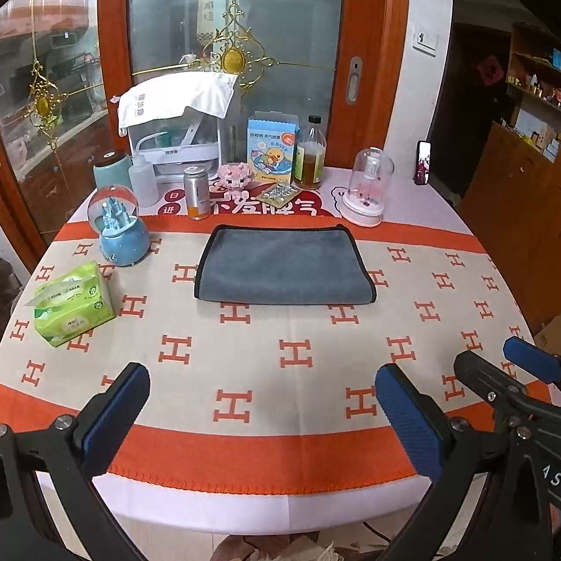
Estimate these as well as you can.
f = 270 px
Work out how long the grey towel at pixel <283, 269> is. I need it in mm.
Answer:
approx. 295 millimeters
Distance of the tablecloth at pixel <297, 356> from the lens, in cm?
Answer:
approx. 36.9 centimeters
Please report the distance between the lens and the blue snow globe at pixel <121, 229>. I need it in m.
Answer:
approx. 0.425 meters
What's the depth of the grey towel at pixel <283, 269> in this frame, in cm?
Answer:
approx. 45.9 centimeters
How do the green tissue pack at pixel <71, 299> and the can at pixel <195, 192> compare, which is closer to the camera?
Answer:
the green tissue pack
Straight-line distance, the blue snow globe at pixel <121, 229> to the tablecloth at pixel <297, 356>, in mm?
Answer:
approx. 363 millimeters
